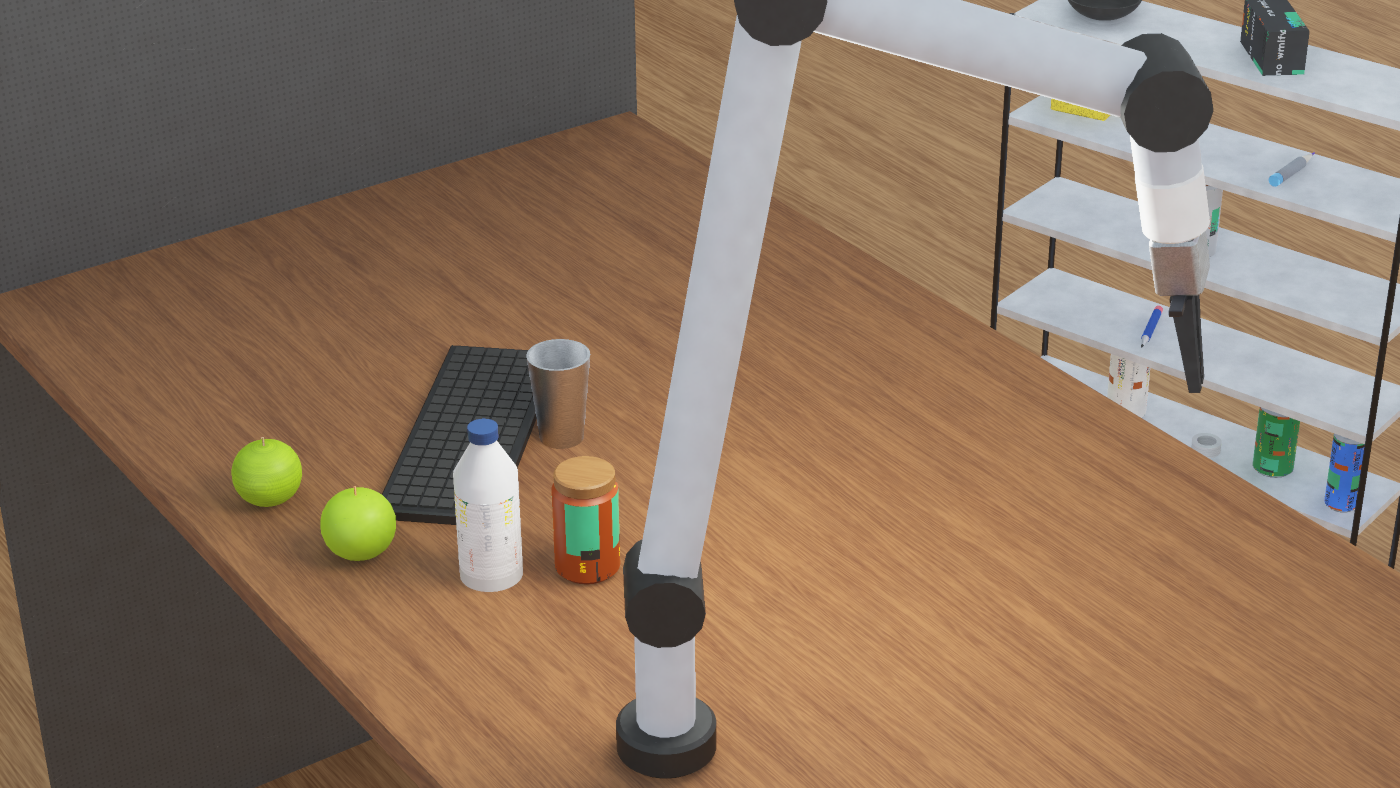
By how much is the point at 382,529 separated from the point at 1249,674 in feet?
2.877

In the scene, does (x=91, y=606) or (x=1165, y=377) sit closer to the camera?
(x=91, y=606)

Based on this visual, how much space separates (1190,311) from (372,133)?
1522 millimetres

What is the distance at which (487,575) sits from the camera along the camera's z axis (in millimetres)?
2509

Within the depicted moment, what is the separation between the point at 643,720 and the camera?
226.1 cm

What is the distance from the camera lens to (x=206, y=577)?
135.78 inches

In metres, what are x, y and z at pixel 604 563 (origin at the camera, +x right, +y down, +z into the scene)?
(-0.097, 0.172, 2.516)

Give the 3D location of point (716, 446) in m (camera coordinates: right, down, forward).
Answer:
(0.014, 0.045, 2.112)

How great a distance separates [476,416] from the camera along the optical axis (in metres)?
2.784

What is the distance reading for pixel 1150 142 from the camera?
77.06 inches

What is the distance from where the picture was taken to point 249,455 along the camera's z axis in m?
2.626

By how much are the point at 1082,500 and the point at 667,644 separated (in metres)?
0.649

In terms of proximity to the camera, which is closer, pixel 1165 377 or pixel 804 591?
pixel 804 591

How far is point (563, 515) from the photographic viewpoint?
2.489 m

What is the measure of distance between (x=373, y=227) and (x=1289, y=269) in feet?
4.962

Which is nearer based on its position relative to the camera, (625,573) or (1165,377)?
(625,573)

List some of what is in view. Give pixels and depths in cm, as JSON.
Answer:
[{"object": "keyboard", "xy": [446, 420], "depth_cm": 277.7}, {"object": "bottle", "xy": [487, 512], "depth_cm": 247.0}]

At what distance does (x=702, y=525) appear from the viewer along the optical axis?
215.4cm
